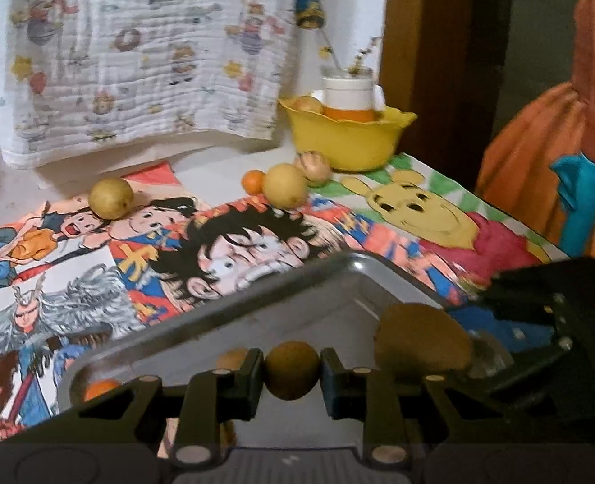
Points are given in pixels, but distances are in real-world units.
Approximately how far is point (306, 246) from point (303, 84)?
368 millimetres

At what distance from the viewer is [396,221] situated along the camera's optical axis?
41.5cm

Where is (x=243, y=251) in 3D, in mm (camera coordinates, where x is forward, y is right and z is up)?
(340, -55, -10)

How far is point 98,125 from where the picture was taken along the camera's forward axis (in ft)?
1.20

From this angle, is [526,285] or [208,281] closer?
[526,285]

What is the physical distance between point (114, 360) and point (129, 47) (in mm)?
383

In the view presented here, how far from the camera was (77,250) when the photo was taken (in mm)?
331

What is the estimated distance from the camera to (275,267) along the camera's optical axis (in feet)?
1.07

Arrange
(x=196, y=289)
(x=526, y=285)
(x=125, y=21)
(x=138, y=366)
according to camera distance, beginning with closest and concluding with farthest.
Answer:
1. (x=526, y=285)
2. (x=138, y=366)
3. (x=196, y=289)
4. (x=125, y=21)

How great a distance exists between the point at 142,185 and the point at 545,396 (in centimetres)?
51.8

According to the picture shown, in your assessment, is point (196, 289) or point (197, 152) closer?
point (196, 289)

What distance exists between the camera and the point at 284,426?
7.54 inches

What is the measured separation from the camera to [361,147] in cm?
48.3

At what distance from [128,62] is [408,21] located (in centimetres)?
47.0

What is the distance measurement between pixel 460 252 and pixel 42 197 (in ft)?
1.87

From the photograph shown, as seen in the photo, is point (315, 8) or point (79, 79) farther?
point (315, 8)

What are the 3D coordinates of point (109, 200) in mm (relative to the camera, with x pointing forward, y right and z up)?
(358, -227, 55)

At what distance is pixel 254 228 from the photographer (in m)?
0.38

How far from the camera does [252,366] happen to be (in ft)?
0.39

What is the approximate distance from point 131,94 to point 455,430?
481mm

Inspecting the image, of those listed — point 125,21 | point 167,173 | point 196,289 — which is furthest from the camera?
point 167,173

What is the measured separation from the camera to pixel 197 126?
1.542 ft

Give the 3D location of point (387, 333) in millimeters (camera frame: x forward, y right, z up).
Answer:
(183, 52, -52)
